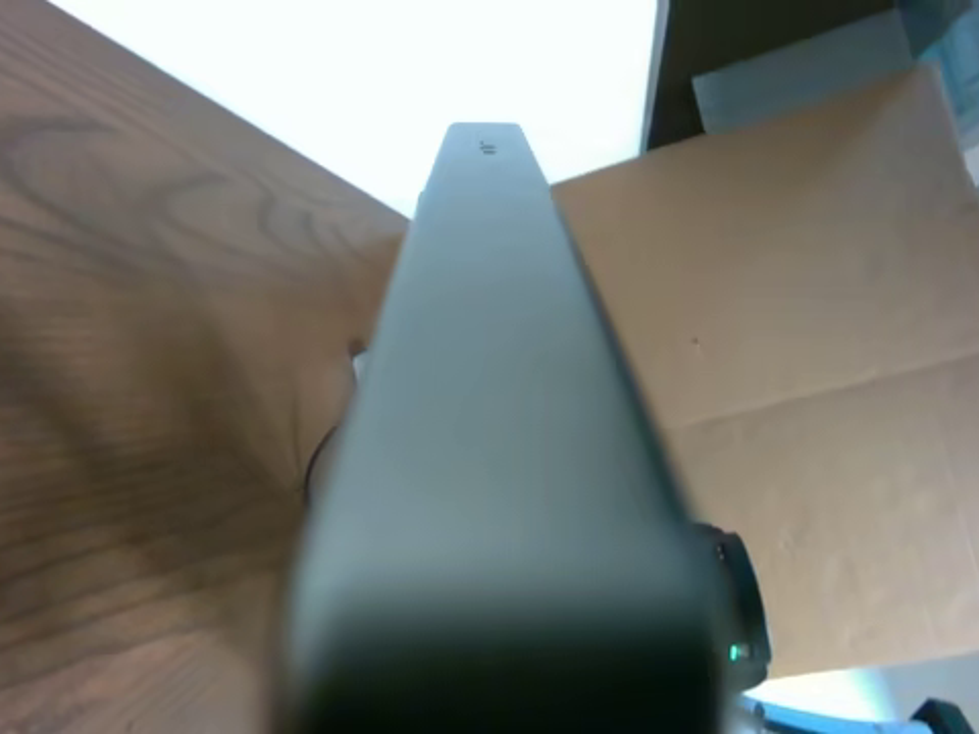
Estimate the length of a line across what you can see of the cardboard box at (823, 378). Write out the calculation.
Actual span ~ 80.0 cm
Edge pixels: (745, 129), (912, 660)
Apparent span = sqrt((912 - 745)**2 + (660 - 129)**2) = 557 px
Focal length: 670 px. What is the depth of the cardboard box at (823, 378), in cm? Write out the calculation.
Depth = focal length * actual span / apparent span = 670 * 80.0 / 557 = 96.2 cm
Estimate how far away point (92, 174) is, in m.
0.361
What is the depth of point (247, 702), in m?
0.370
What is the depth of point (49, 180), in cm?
32.9
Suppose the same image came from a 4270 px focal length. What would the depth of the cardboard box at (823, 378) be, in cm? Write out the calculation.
Depth = focal length * actual span / apparent span = 4270 * 80.0 / 557 = 613.3 cm
